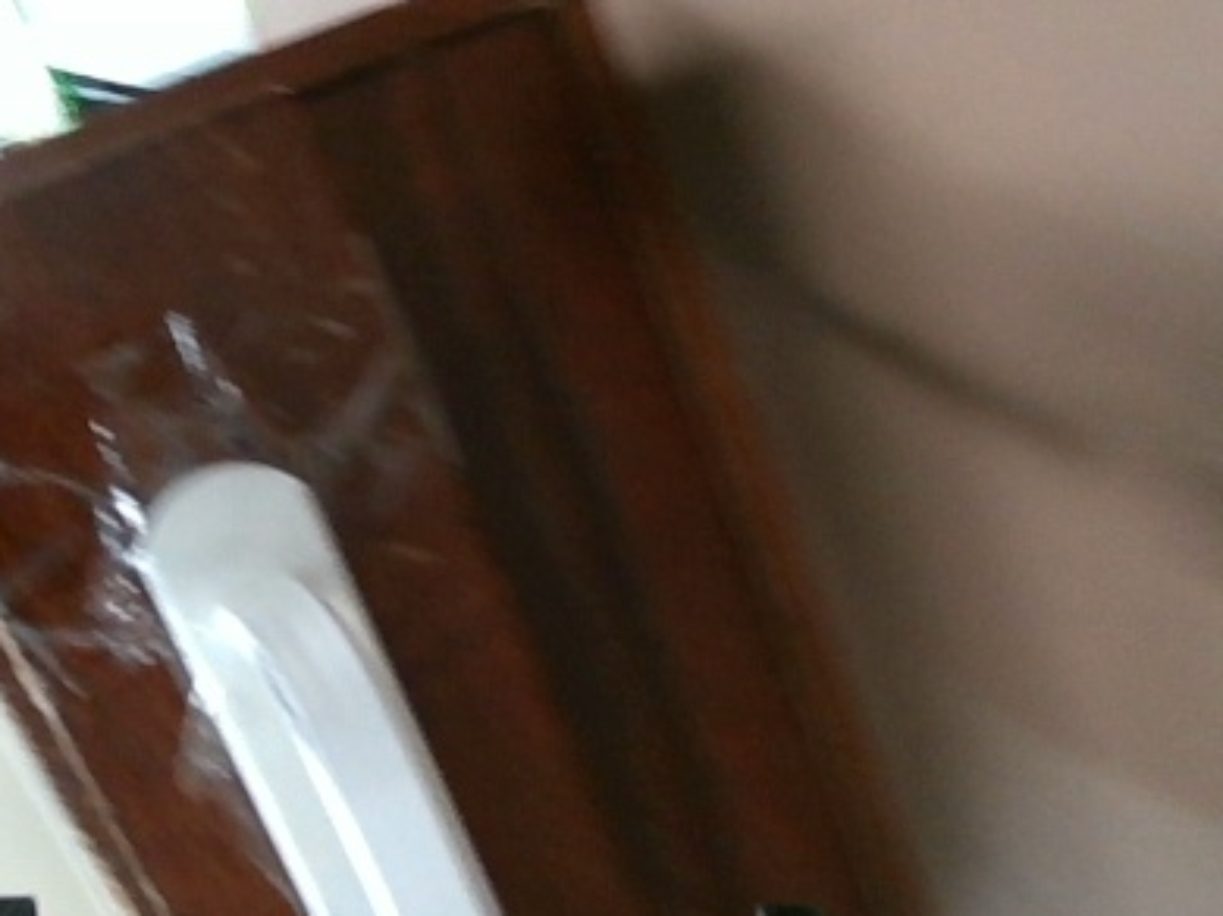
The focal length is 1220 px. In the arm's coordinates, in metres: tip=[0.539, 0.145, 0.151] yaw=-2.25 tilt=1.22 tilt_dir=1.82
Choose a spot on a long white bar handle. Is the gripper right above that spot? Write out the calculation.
Long white bar handle: at (308, 704)
Where the gripper would land: (1193, 347)
Error right in the image ~ -0.061 m
Error up in the image ~ -0.090 m
Image right, in the arm's axes = (cos(yaw), sin(yaw)) = (cos(-2.25), sin(-2.25)) = (-0.628, -0.778)
Image up, in the arm's axes = (-sin(yaw), cos(yaw)) = (0.778, -0.628)
Move = error right * image right + error up * image up = -0.061 * (-0.628, -0.778) + (-0.090) * (0.778, -0.628) = (-0.032, 0.104) m
Target = tip + move = (0.539, 0.145) + (-0.032, 0.104) = (0.507, 0.249) m
Distance to move = sqrt((-0.032)**2 + 0.104**2) = 0.109 m
Lined up (within 0.02 m)? 0.109 >= 0.02, so no
